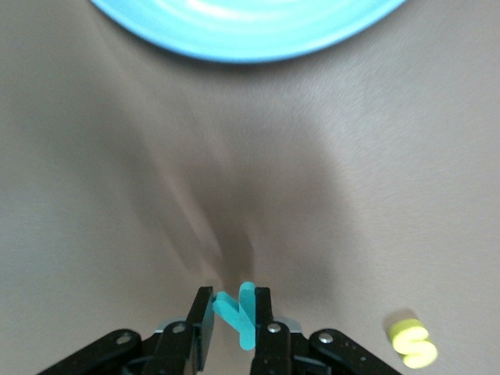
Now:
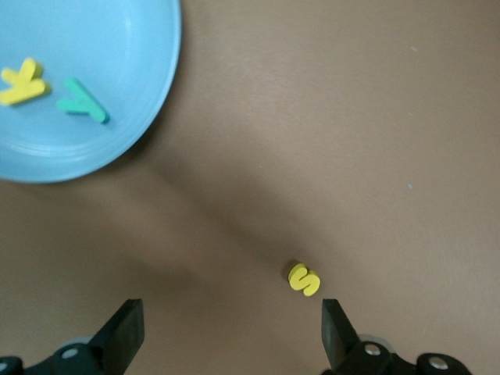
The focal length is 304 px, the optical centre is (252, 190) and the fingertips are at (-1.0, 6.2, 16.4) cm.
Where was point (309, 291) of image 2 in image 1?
[415, 362]
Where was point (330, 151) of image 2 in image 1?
out of view
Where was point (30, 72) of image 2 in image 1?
out of view
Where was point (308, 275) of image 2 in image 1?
[425, 342]
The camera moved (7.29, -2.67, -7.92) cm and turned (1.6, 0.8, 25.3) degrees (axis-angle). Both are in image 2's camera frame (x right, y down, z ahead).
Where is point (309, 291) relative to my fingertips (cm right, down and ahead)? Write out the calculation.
Match in image 1: (415, 362)
Lens distortion: small
With the camera's turn undone = (415, 362) rotated by (-1.6, -0.8, -25.3) degrees = (471, 285)
Parallax in x = 471 - 309 = 162 px
Pixels from centre = 471 - 252 = 219 px
Depth = (focal length * move right - pixels from centre * move ahead) / parallax = (304 * 7.29 - 219 * (-7.92)) / 162 = (2216.16 - (-1734.48)) / 162 = 3950.64 / 162 = 24.4 cm
Right of the camera = (x - centre x) * depth / focal length = (309 - 252) * 24.4 / 304 = 4.6 cm
Down from the camera = (y - centre y) * depth / focal length = (291 - 190) * 24.4 / 304 = 8.1 cm
From the fingertips = (right, down, depth) - fingertips = (4.6, 8.1, 24.4) - (-1.0, 6.2, 16.4) = (5.6, 1.9, 8.0) cm
Between the fingers? no
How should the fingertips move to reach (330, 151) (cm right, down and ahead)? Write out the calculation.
Match in image 1: out of view, so can't triangulate
Depth by eye ~ 22.7 cm
Right of the camera = (x - centre x) * depth / focal length = (330 - 252) * 22.7 / 304 = 5.8 cm
Down from the camera = (y - centre y) * depth / focal length = (151 - 190) * 22.7 / 304 = -2.9 cm
From the fingertips = (right, down, depth) - fingertips = (5.8, -2.9, 22.7) - (-1.0, 6.2, 16.4) = (6.8, -9.1, 6.3) cm
Between the fingers? no
